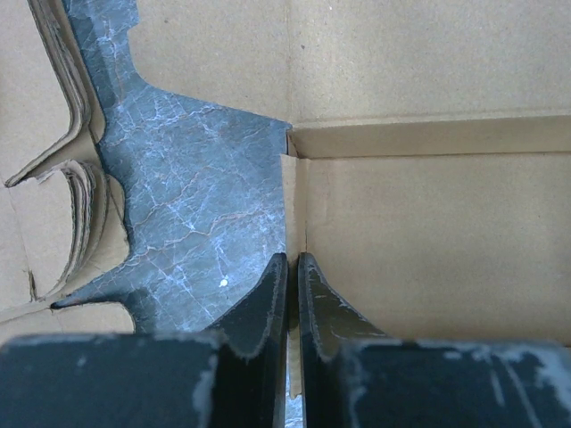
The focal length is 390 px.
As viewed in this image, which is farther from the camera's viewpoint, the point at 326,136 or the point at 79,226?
the point at 79,226

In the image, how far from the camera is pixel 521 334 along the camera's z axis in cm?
17.3

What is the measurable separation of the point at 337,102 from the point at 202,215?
0.099 m

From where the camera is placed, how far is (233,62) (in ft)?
0.426

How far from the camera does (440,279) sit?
176 millimetres

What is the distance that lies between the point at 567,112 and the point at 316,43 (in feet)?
0.270

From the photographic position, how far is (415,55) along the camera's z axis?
11.9 centimetres

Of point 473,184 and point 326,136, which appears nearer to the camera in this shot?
point 326,136

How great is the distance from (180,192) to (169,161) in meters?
0.016

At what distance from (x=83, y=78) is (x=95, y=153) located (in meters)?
0.037

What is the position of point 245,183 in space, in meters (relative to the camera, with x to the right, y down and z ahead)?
(-0.019, -0.015, 0.190)

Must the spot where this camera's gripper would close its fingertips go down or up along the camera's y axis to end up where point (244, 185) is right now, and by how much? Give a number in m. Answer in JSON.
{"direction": "up", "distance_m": 0.033}

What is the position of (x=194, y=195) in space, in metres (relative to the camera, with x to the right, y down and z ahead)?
(-0.046, -0.009, 0.195)

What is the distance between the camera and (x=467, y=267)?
17.4cm

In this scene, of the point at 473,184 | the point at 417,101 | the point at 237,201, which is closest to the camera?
the point at 417,101

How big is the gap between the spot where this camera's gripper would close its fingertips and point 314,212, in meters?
0.038

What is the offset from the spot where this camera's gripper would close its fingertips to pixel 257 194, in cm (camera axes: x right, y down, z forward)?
(-1.7, -2.8, 4.0)

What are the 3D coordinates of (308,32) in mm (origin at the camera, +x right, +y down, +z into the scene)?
(7, -58, 123)

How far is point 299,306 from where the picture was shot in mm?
94

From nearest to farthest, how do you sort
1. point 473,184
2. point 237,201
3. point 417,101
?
point 417,101 < point 473,184 < point 237,201

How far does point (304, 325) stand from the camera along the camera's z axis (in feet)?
0.274

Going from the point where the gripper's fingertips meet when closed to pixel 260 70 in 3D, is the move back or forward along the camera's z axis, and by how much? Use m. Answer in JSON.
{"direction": "back", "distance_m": 0.021}

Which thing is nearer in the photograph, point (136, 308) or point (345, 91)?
point (345, 91)

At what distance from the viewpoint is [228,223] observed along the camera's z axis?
193 millimetres

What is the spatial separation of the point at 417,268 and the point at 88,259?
6.39 inches

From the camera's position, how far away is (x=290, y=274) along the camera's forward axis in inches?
4.86

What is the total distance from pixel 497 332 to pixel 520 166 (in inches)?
3.02
